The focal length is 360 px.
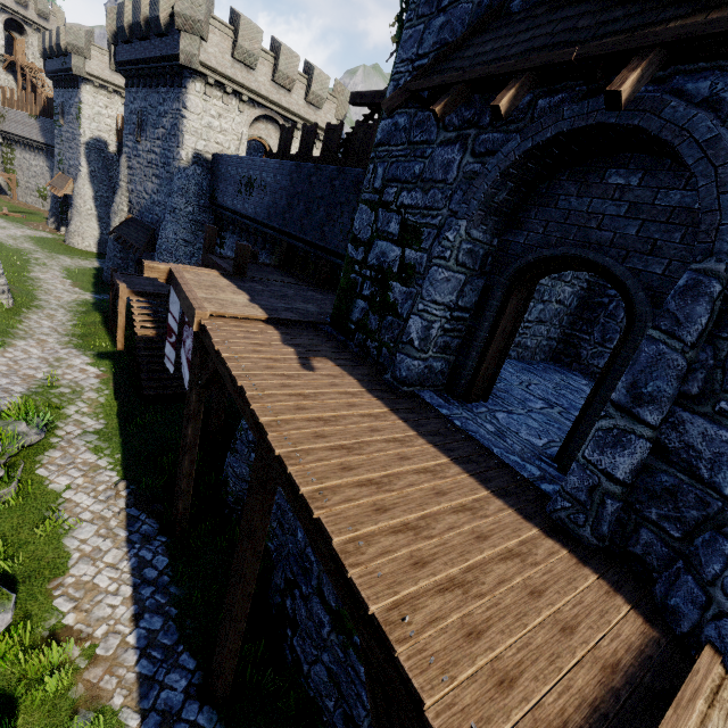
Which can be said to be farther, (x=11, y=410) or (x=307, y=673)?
(x=11, y=410)

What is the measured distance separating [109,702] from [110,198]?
134ft

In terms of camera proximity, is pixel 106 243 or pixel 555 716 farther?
pixel 106 243

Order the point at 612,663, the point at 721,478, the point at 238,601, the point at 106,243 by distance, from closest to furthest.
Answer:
the point at 612,663 < the point at 721,478 < the point at 238,601 < the point at 106,243

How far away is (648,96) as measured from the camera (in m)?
3.69

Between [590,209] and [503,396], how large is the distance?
3795 mm

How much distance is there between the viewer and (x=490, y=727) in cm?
214

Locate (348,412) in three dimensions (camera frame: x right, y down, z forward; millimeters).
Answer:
(-221, 696, 5238)

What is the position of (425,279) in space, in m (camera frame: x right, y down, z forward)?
(1.02, -1.40, 6.00)

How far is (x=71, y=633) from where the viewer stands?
268 inches

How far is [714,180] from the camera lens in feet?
10.8

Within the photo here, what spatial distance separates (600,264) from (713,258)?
1.52 metres

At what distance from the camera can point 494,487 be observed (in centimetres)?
447

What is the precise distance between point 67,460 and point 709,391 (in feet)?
45.3

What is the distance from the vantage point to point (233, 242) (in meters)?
20.2

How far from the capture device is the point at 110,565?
809cm

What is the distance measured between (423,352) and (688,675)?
14.9 feet

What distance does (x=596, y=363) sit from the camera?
11352 millimetres

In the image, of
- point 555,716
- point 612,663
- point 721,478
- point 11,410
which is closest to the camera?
point 555,716

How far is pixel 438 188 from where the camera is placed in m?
6.09

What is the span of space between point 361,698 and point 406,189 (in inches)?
346

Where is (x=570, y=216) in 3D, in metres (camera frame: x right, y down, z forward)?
(2.92, -2.09, 5.16)

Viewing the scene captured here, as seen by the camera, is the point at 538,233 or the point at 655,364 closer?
the point at 655,364
